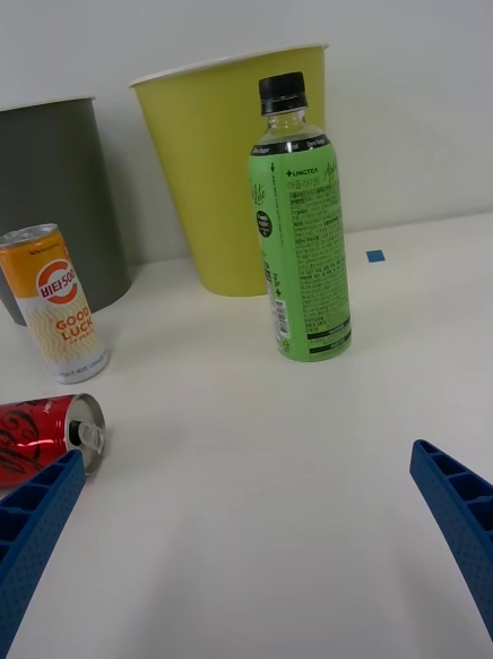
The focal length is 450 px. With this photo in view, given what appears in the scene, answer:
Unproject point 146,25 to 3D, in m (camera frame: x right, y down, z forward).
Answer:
(-0.119, -0.362, 0.524)

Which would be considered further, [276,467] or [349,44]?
[349,44]

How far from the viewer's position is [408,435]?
273mm

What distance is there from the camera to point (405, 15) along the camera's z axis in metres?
0.50

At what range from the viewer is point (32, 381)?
0.42 metres

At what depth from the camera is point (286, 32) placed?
51.9 centimetres

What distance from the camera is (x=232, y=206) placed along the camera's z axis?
17.60 inches

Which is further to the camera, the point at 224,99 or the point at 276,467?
the point at 224,99

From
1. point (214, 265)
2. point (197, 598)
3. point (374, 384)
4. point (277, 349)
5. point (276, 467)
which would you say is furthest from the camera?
point (214, 265)

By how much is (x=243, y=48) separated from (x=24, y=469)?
0.52m

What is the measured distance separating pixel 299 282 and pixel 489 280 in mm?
226

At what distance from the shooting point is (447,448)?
258mm

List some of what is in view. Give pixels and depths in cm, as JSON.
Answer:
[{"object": "orange can", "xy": [59, 302], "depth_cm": 36.6}, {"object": "yellow-green bin", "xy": [216, 160], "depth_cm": 42.3}, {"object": "gray bin", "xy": [48, 193], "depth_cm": 46.3}, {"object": "green bottle", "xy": [300, 237], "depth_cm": 30.9}, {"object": "red can", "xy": [35, 438], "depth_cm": 26.7}]

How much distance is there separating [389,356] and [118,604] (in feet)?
0.82

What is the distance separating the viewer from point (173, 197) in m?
0.49

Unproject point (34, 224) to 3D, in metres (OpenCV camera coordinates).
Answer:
(-0.225, -0.111, 0.470)

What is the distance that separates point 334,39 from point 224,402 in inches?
17.95

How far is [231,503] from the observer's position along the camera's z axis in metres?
0.25
